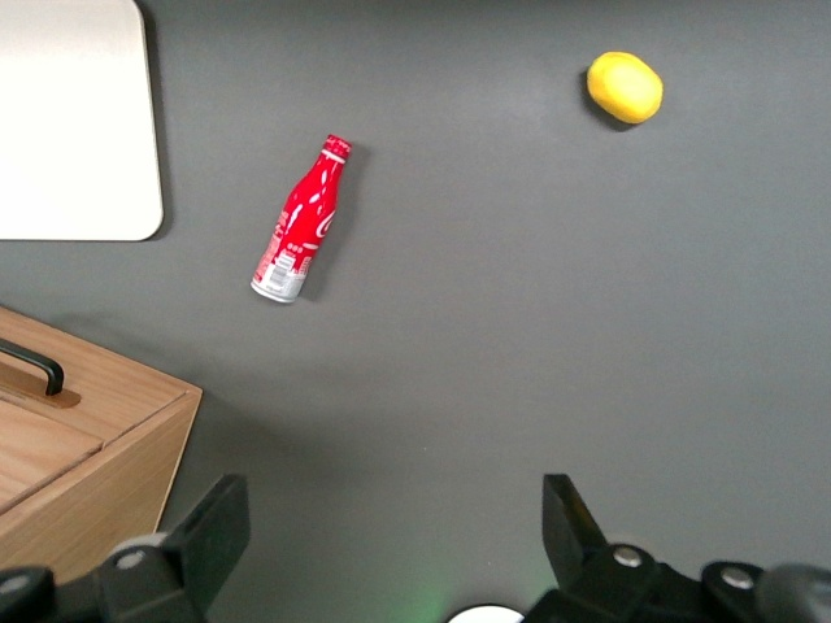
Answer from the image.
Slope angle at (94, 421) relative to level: 84°
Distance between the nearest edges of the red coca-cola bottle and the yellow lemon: 25.7 centimeters
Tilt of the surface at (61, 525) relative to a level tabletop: 89°
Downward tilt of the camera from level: 79°
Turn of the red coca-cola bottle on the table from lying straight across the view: 62°
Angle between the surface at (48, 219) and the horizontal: 1°
